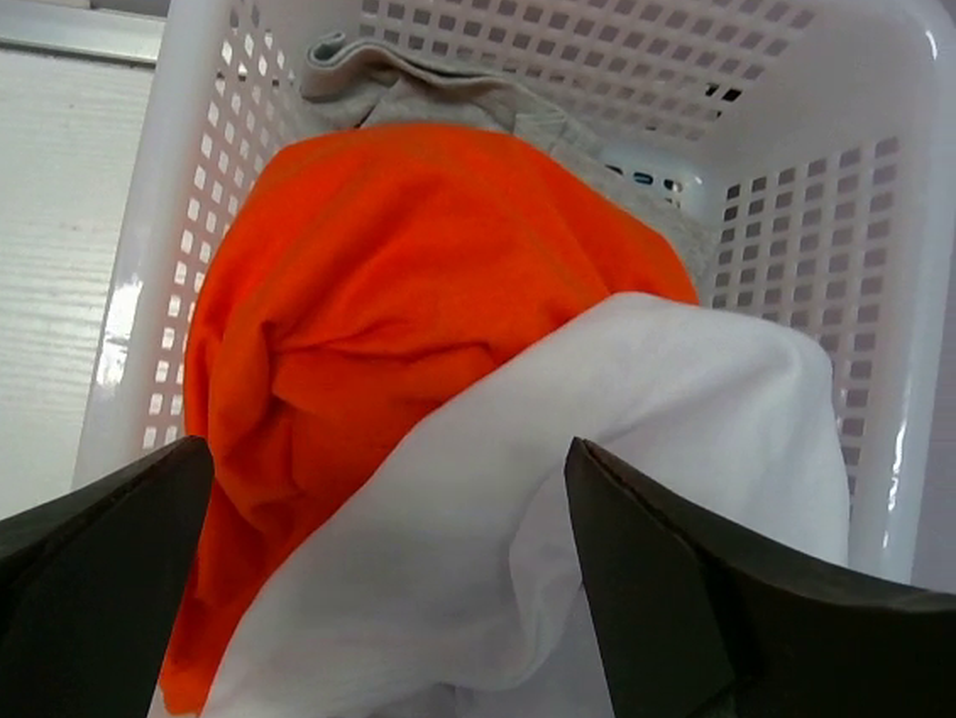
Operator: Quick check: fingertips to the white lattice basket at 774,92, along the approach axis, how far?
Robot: 18.1 cm
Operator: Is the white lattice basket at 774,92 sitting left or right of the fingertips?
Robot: right
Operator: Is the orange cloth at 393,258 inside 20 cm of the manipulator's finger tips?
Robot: yes
